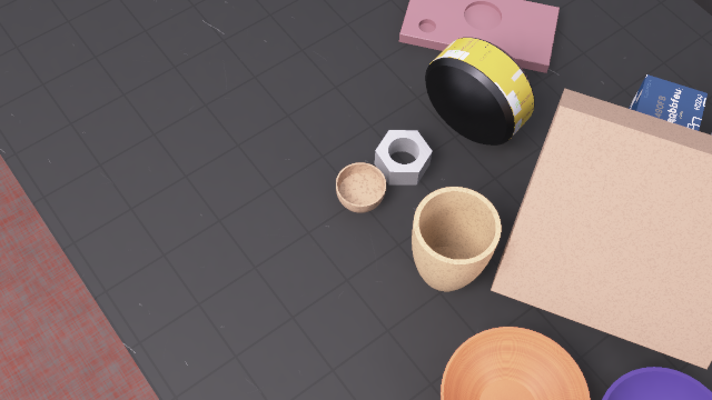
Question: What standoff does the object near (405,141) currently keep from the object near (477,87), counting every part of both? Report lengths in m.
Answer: 0.03 m

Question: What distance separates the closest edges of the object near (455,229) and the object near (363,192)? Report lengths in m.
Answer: 0.04 m

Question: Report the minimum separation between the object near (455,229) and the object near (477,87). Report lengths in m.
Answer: 0.07 m

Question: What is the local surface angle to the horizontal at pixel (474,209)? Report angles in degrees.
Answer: 88°

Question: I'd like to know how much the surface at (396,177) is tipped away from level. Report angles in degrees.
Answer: 88°

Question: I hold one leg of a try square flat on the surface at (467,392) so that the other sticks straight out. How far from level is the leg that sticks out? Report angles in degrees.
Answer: 48°

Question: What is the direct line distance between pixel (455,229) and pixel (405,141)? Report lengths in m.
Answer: 0.09 m

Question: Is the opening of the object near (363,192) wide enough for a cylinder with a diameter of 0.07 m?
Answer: no

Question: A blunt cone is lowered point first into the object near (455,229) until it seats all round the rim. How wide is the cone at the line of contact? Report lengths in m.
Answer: 0.05 m

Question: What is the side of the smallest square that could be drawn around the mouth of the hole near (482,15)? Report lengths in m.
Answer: 0.03 m

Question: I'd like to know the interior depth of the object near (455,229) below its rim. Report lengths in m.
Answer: 0.07 m

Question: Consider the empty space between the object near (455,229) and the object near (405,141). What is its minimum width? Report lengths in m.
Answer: 0.05 m

